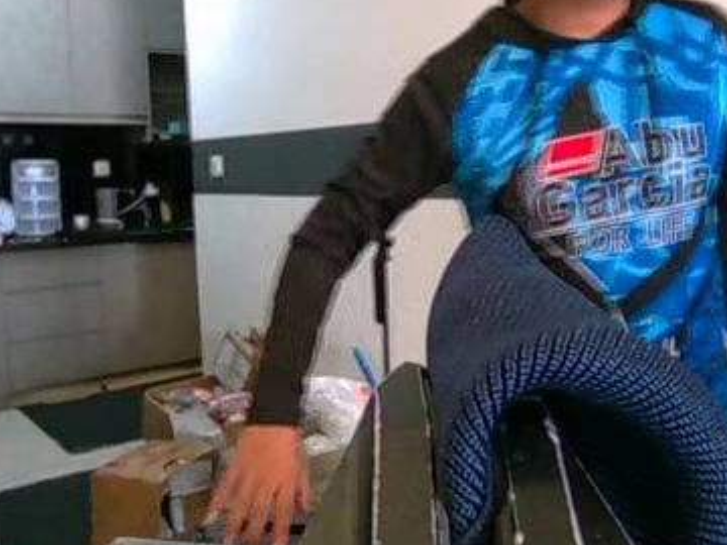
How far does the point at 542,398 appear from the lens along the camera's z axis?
0.086m

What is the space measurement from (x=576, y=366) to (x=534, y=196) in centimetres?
88.6

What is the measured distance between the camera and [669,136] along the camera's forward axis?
0.929 m

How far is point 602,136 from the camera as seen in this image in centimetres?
92.6

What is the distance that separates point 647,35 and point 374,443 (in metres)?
0.946

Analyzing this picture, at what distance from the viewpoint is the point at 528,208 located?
95.1 cm

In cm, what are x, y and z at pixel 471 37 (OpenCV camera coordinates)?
(13.2, -28.7, 99.8)

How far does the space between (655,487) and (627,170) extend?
0.897m

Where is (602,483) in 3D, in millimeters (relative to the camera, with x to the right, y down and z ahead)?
(27, 24, 91)

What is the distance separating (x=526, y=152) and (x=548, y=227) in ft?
0.296

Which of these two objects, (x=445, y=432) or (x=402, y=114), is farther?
(x=402, y=114)

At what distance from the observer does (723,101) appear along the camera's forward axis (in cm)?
93.8

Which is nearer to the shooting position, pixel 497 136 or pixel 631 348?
pixel 631 348

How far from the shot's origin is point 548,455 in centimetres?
8.0

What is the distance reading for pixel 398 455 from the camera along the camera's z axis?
8.2cm

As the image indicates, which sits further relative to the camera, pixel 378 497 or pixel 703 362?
pixel 703 362

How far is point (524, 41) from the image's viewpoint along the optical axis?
95.1cm

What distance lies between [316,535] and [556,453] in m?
0.025

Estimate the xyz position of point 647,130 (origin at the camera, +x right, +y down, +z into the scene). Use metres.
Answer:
(0.324, -0.163, 0.926)

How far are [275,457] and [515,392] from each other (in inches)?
31.11

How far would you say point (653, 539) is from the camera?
8.9 cm
